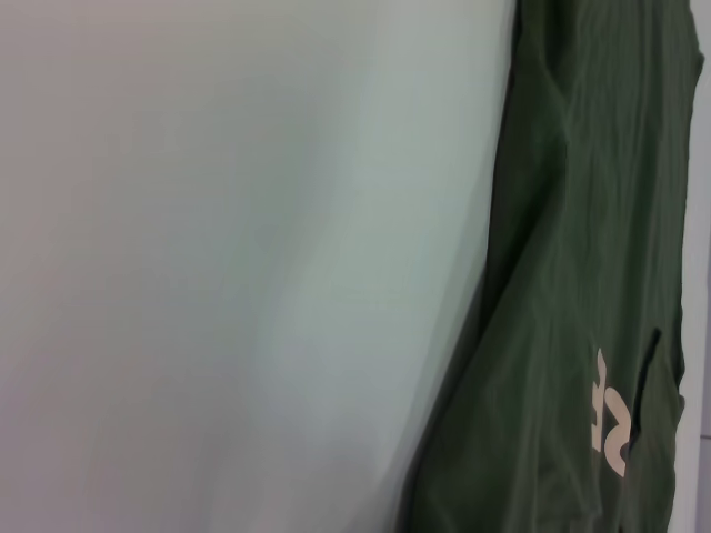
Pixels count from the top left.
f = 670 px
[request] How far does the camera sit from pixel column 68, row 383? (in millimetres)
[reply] 101 millimetres
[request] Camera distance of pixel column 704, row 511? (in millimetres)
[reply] 844 millimetres
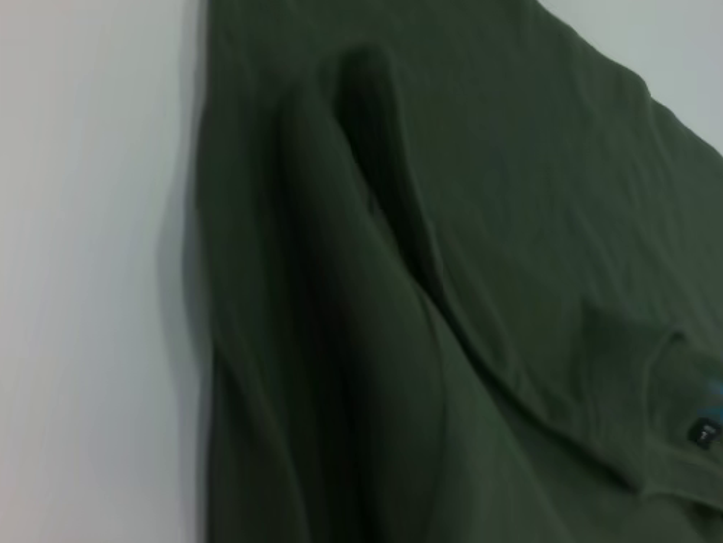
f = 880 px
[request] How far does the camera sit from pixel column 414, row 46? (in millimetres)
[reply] 383 millimetres
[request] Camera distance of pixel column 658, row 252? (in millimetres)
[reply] 479 millimetres
